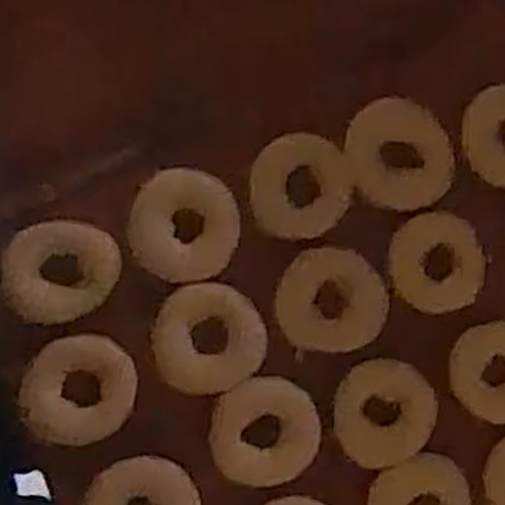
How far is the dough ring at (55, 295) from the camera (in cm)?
60.0
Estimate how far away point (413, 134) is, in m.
0.638
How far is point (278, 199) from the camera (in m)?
0.624
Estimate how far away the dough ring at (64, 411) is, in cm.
59.4
